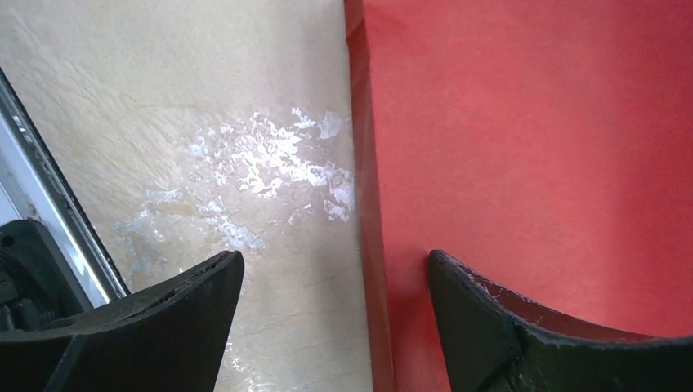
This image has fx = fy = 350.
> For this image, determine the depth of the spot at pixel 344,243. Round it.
It's roughly 9 in from the lens.
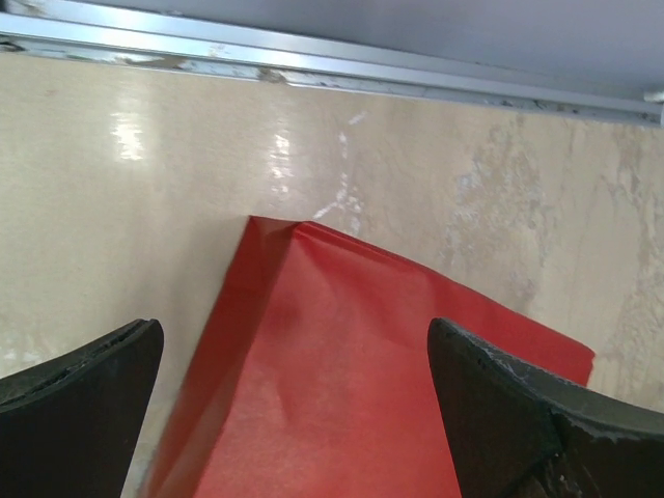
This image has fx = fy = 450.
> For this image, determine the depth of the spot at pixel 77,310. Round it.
It's roughly 9 in from the lens.
